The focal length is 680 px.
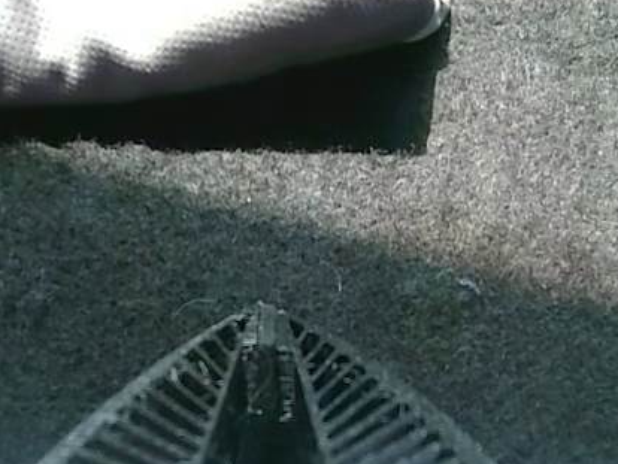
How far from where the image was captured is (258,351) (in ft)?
0.394

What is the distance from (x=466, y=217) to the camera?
14.8 cm

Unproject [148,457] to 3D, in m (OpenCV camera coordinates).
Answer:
(-0.021, 0.030, 0.092)

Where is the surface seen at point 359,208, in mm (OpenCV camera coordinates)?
(11, -5, 147)

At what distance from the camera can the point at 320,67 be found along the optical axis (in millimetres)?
153

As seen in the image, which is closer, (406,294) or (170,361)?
(170,361)

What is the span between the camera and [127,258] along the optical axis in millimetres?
142

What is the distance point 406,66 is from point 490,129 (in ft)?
0.077

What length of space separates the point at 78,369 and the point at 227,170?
51 mm

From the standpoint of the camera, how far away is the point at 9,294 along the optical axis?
0.140m

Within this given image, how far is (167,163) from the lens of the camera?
146 mm

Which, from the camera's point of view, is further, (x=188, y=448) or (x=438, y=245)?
(x=438, y=245)

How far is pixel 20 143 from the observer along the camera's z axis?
0.146 meters

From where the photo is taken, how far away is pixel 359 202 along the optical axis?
14.7 cm

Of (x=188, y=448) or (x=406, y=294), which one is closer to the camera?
(x=188, y=448)

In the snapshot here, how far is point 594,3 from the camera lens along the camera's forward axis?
0.523 feet

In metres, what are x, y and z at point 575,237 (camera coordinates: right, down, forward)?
(0.058, 0.001, 0.149)

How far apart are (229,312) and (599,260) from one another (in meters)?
0.080

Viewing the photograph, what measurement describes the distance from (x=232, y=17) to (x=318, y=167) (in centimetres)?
3.7

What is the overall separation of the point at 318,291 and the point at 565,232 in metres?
0.056

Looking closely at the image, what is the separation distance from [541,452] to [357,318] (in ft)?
0.150
